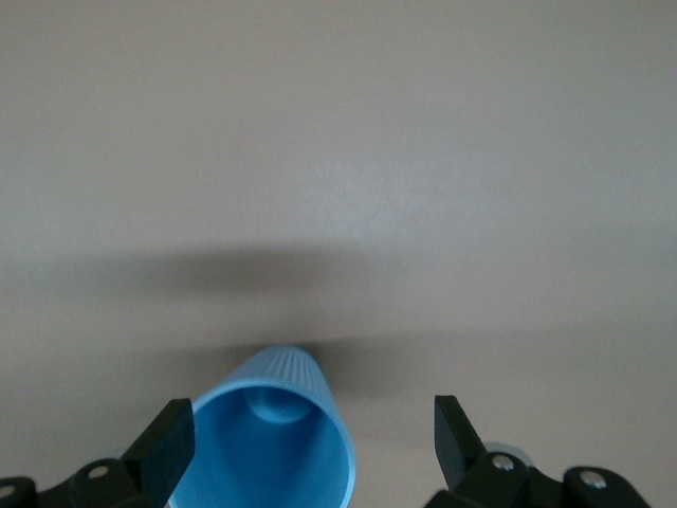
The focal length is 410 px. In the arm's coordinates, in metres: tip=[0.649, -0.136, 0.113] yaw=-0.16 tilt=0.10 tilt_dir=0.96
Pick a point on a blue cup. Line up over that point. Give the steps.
Blue cup: pixel (273, 445)
Spot straight below the gripper: (316, 339)
Error right in the picture: about -0.028 m
Error up in the picture: about -0.060 m
Picture right, in the arm's axes = (cos(yaw), sin(yaw)) = (cos(-0.16), sin(-0.16)) = (0.987, -0.159)
Picture up, in the arm's axes = (-sin(yaw), cos(yaw)) = (0.159, 0.987)
Move = error right * picture right + error up * picture up = -0.028 * (0.987, -0.159) + (-0.060) * (0.159, 0.987) = (-0.037, -0.055) m
New position = tip + move = (0.649, -0.136) + (-0.037, -0.055) = (0.612, -0.191) m
Distance to move = sqrt((-0.037)^2 + (-0.055)^2) = 0.066 m
Lined up before the move (within 0.02 m)? 0.066 >= 0.02, so no
